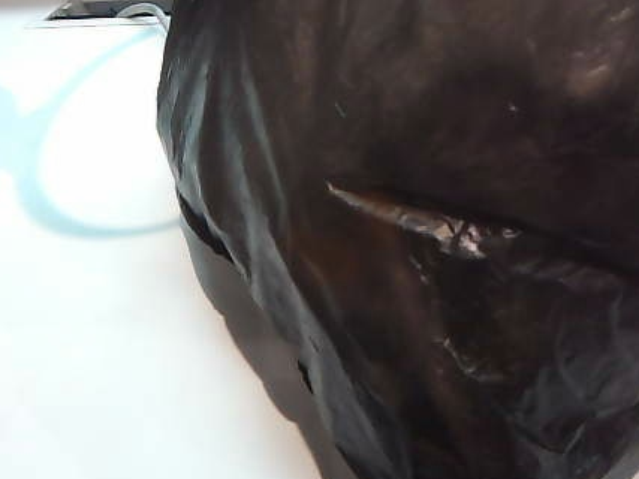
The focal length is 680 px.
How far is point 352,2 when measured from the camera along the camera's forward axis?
177 mm

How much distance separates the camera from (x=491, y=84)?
147 millimetres

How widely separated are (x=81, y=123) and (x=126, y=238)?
0.148 meters

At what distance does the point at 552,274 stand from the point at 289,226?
66mm

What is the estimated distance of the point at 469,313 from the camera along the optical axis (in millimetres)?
148

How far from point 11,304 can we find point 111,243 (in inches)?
2.14

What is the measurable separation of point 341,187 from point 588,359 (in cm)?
6.9

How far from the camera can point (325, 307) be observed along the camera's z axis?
167 mm

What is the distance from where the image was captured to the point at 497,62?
0.147m

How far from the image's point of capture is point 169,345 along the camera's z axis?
28.1cm

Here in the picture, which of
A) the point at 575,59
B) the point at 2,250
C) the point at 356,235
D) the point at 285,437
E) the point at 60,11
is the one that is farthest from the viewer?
the point at 60,11

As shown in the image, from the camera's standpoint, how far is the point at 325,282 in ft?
0.547

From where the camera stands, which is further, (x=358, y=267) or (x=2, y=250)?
(x=2, y=250)

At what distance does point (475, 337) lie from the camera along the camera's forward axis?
14.7 cm

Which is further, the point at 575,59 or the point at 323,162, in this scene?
the point at 323,162

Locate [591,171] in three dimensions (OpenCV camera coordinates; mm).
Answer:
(58, -14, 143)

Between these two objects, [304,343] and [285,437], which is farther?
[285,437]

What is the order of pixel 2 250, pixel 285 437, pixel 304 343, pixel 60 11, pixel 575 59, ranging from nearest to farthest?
pixel 575 59 → pixel 304 343 → pixel 285 437 → pixel 2 250 → pixel 60 11

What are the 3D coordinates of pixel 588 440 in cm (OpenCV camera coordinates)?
(6.5, 4.9, 16.5)

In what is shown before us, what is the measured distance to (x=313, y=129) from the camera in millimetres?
173

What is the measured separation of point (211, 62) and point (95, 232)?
153 mm

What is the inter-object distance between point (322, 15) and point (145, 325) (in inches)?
6.45

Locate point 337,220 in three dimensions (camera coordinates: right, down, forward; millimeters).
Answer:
(4, -5, 164)
